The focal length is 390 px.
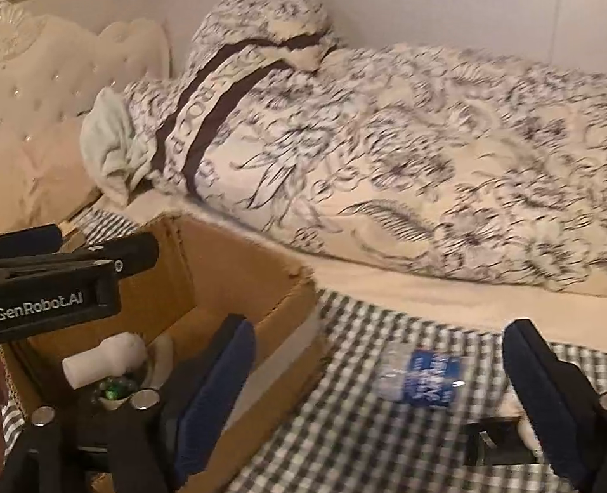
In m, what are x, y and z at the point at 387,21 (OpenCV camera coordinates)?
(0.246, -0.720, 1.090)

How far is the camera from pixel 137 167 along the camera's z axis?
0.819 meters

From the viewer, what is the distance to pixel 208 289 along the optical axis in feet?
1.627

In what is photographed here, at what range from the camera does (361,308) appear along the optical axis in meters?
0.515

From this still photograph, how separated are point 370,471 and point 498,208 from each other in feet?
1.244

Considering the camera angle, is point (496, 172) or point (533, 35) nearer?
point (496, 172)

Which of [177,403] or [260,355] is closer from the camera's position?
[177,403]

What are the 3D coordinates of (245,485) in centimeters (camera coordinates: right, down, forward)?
(-6.5, 22.7, 32.4)

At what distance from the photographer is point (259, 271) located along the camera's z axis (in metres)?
0.404

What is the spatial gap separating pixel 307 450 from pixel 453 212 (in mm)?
358

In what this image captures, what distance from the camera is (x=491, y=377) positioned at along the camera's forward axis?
1.275ft

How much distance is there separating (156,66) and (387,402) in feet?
5.866

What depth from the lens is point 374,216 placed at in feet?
1.773

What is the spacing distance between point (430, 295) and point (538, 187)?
0.224 meters

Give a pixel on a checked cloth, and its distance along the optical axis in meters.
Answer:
[380, 488], 0.312 meters

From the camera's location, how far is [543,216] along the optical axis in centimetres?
46.5

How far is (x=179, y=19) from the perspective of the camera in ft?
5.096

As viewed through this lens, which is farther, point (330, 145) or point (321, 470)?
point (330, 145)
